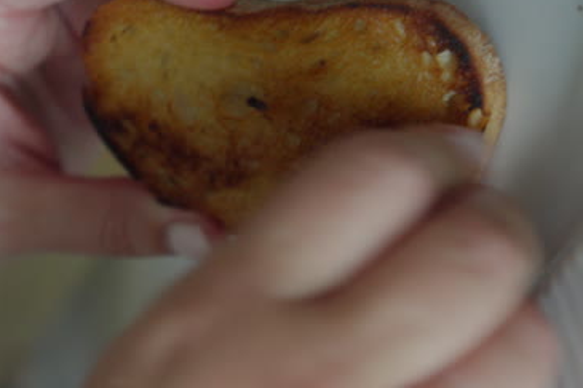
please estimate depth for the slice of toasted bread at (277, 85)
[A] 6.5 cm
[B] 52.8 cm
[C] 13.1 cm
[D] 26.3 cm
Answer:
D
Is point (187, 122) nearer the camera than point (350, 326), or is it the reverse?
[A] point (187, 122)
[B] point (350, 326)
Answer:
B
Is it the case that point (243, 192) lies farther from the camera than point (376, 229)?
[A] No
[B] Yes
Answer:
B
